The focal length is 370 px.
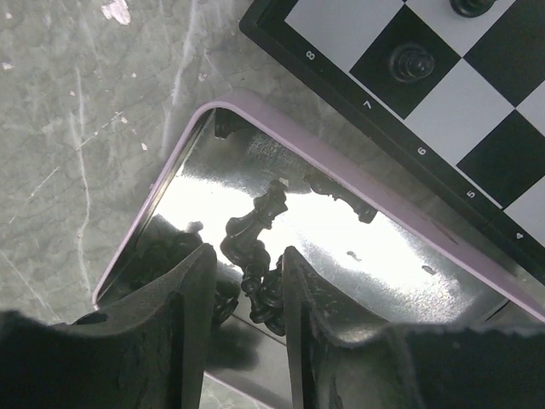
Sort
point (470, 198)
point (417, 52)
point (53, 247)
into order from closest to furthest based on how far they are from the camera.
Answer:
point (417, 52), point (470, 198), point (53, 247)

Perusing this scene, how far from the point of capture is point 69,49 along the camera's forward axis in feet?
0.556

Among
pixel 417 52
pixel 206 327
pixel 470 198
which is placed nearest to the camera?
pixel 206 327

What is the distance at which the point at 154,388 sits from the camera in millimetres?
64

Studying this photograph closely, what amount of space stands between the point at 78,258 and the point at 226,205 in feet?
0.323

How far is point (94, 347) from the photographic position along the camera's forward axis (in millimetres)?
42

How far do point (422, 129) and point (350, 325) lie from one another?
11.5cm

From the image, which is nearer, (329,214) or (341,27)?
(341,27)

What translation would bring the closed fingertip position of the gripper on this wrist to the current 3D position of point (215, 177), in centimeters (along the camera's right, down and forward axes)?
(-1.9, -3.2, 3.7)

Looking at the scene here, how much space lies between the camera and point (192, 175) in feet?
0.609

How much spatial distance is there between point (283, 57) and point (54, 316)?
0.214 meters

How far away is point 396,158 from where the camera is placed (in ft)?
0.543

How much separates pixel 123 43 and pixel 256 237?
0.368 ft

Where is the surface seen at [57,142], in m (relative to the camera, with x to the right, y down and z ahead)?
(-0.112, -0.032, 0.187)

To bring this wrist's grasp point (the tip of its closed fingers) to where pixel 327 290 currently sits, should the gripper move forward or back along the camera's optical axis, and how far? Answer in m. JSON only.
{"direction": "back", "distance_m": 0.054}

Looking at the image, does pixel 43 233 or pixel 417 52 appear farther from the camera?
pixel 43 233

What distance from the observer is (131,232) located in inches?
5.78

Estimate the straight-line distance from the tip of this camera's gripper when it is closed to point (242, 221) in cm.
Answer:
4.4

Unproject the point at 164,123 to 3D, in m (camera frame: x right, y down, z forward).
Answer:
(-0.053, -0.040, 0.180)

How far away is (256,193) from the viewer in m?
0.189

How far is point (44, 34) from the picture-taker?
0.167 m

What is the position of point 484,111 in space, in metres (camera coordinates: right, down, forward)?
(0.088, -0.039, 0.154)

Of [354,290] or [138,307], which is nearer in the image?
[138,307]

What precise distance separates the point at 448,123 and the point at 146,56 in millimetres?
138

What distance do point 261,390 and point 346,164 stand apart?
0.121 m

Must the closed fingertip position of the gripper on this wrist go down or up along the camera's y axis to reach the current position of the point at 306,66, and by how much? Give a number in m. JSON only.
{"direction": "up", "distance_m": 0.075}

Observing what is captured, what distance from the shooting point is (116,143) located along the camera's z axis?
0.609 ft
